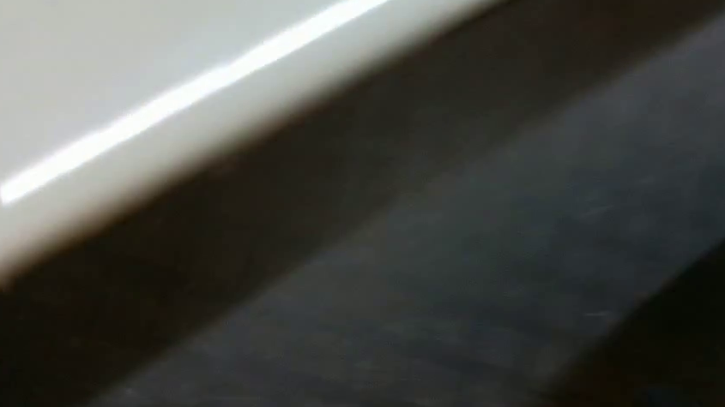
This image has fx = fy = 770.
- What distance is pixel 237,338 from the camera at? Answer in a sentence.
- The depth of pixel 237,338 is 12.0 centimeters.
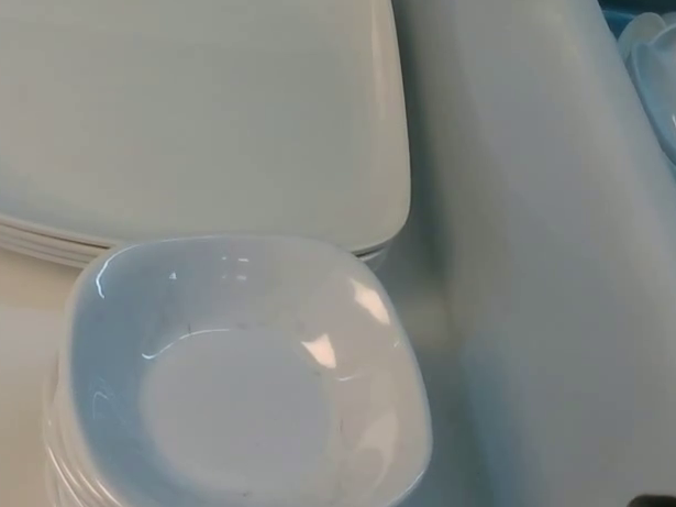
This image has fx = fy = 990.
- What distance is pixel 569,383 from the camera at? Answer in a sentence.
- The depth of pixel 569,383 is 38.8 centimeters.
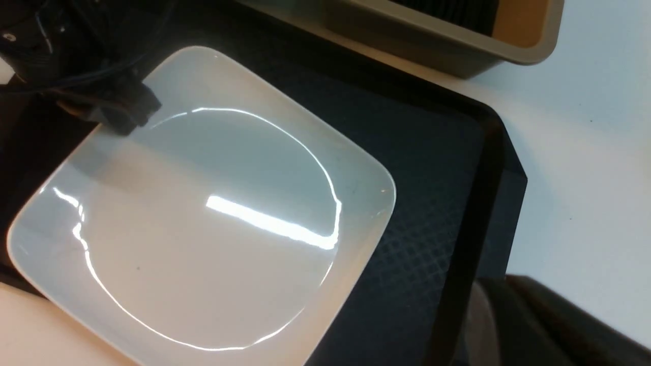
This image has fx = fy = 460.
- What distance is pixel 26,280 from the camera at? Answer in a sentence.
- The depth of pixel 26,280 is 35.6 centimeters.
